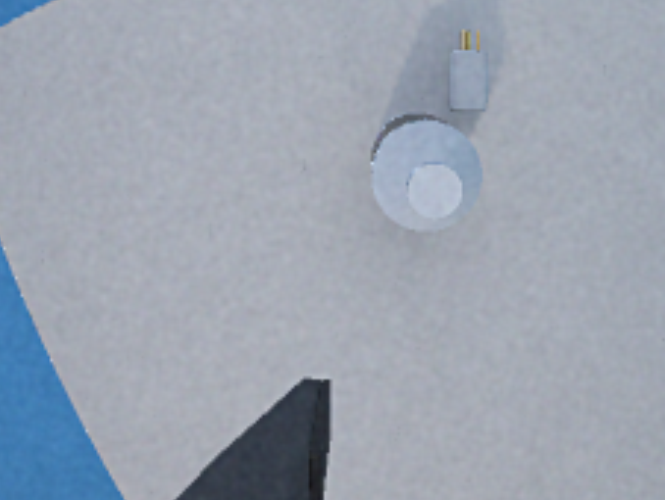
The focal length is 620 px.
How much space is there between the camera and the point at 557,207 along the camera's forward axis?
493mm

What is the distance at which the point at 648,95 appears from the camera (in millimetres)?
461

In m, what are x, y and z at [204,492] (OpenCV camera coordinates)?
(-0.016, 0.031, 0.073)

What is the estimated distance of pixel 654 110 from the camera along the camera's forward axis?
46.4 cm

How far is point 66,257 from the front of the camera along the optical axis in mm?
534

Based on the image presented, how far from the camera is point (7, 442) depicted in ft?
5.614

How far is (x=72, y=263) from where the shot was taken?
0.535 meters

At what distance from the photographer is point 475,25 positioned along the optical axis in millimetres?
457

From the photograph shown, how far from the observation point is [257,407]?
56.0cm
